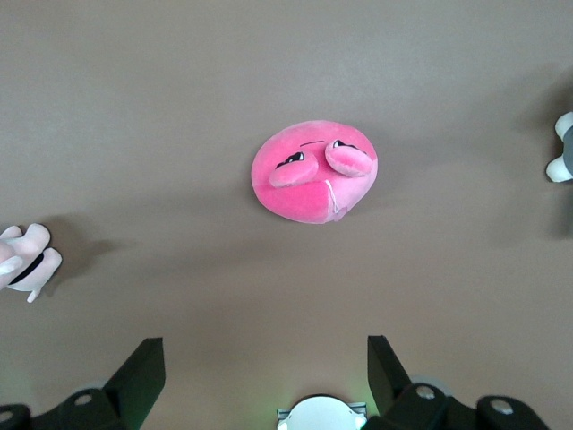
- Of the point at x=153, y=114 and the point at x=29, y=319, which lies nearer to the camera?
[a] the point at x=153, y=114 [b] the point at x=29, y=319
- [a]
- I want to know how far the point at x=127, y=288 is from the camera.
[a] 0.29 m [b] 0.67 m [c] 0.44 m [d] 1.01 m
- [b]
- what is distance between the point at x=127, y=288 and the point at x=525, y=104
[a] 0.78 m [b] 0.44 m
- [a]
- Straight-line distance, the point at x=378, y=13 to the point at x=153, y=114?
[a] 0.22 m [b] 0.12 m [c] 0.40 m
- [c]
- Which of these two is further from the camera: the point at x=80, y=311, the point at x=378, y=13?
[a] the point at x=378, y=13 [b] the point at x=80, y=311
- [b]
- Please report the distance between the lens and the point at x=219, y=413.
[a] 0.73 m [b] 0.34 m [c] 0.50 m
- [a]
